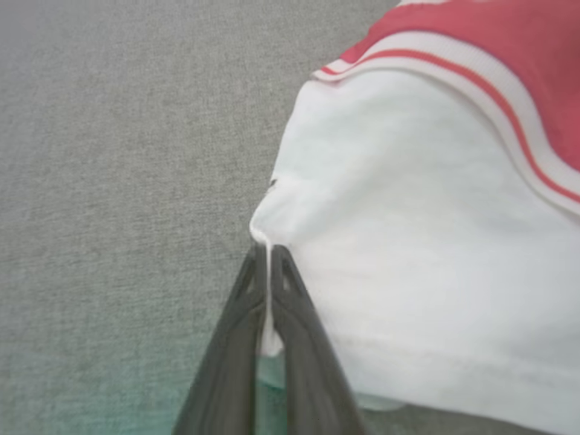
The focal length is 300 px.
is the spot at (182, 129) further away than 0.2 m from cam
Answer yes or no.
no
